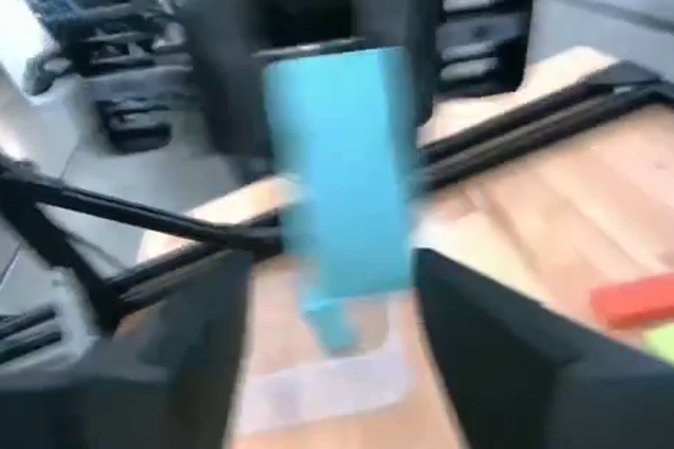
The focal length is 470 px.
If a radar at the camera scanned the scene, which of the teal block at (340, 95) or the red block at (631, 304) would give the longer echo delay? The red block
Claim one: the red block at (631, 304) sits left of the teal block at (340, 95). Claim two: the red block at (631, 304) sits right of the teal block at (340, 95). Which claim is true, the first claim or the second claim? The second claim
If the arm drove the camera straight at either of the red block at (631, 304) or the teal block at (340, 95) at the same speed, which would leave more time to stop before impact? The red block
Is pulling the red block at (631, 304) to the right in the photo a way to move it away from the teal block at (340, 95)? Yes
